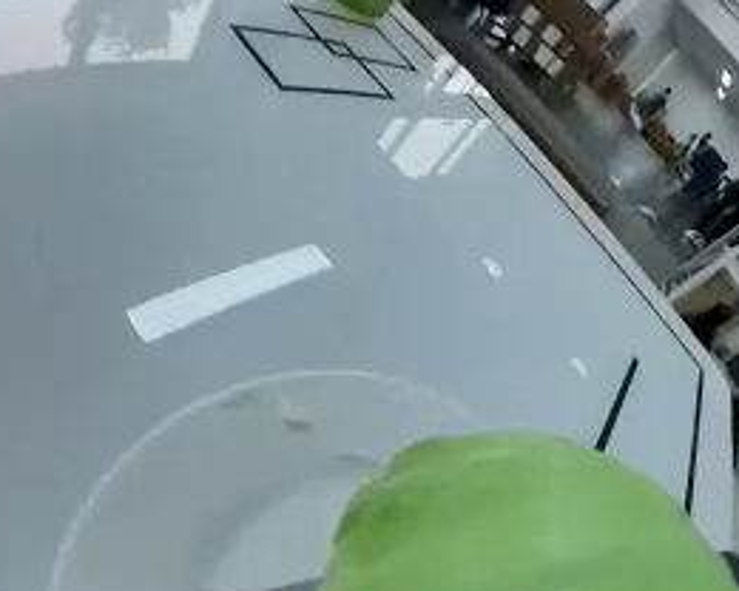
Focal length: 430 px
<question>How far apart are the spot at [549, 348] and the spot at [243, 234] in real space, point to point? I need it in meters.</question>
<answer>Approx. 0.158 meters.</answer>
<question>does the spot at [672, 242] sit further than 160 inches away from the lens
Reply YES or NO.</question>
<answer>NO.</answer>
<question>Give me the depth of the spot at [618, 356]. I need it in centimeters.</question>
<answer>Approx. 25.0 centimeters.</answer>
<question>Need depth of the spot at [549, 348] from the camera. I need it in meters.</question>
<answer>Approx. 0.219 meters.</answer>
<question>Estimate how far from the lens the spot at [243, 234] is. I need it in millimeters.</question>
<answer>Approx. 173 millimeters.</answer>
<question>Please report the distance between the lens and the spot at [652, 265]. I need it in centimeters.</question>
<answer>Approx. 251.5 centimeters.</answer>
